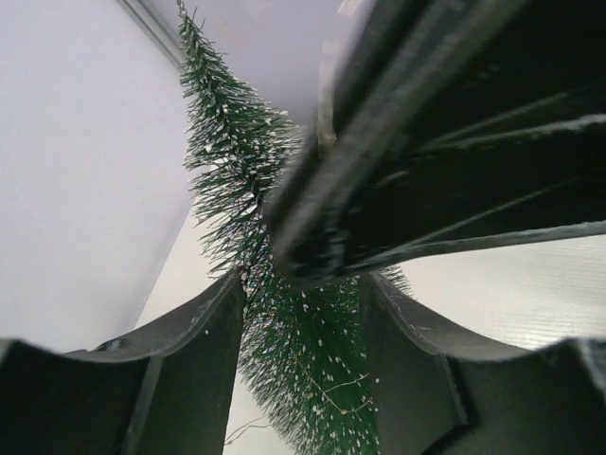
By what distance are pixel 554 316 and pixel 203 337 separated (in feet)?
1.34

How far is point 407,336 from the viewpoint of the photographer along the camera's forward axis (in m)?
0.08

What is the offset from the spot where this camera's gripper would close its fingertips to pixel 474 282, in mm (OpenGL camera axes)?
(199, -43, -281)

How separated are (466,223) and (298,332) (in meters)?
0.12

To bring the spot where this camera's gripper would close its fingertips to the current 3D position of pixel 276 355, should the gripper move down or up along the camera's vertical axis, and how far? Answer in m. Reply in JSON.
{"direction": "down", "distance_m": 0.043}

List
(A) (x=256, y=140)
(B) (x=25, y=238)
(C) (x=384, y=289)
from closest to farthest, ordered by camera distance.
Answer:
(C) (x=384, y=289), (A) (x=256, y=140), (B) (x=25, y=238)

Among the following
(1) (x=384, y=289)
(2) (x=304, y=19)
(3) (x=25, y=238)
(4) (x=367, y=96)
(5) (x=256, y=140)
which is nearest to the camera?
(4) (x=367, y=96)

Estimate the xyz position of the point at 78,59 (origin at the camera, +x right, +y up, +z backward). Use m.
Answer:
(-0.356, 0.267, -0.572)

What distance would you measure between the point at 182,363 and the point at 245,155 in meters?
0.10

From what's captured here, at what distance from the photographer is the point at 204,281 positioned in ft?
2.08

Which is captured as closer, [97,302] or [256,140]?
[256,140]

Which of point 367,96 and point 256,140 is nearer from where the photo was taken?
point 367,96

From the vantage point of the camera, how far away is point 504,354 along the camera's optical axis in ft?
0.20

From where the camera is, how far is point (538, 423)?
42mm

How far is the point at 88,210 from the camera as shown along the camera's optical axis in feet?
1.96

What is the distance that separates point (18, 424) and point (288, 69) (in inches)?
28.27

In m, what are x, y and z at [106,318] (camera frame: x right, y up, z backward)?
(-0.343, -0.150, -0.631)

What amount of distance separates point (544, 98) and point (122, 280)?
27.66 inches

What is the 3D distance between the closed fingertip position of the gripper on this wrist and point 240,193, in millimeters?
44

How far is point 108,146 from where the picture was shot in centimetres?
61.9

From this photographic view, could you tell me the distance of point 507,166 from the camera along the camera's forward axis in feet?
0.23

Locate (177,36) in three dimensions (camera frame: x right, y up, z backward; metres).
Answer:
(-0.241, 0.362, -0.687)

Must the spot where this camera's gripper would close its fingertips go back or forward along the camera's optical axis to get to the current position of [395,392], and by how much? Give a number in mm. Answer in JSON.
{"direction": "back", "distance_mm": 57}

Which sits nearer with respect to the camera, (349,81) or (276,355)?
(349,81)

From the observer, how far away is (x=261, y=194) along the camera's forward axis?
6.44 inches

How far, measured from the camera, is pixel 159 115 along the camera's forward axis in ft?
2.29

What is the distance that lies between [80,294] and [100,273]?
45 millimetres
